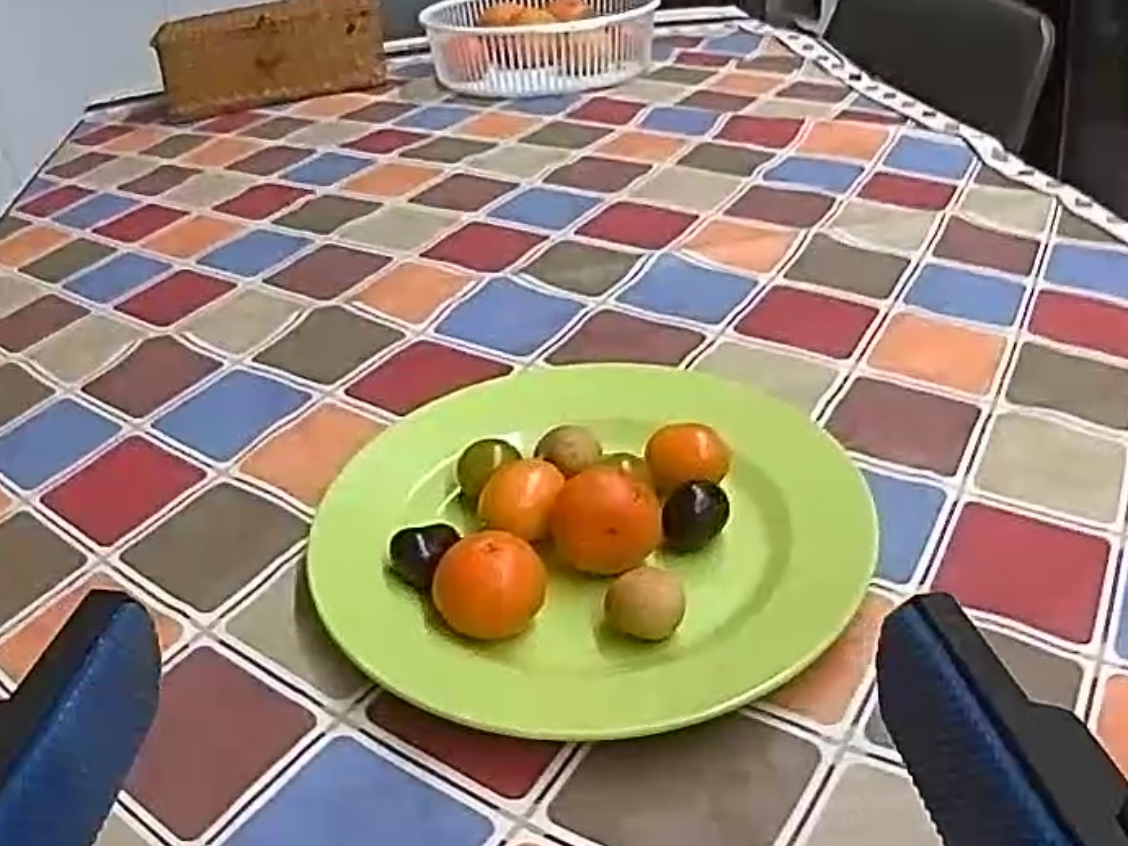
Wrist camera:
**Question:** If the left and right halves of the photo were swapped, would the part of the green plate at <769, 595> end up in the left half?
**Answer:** yes

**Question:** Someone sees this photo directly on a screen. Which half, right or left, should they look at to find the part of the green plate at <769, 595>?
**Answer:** right

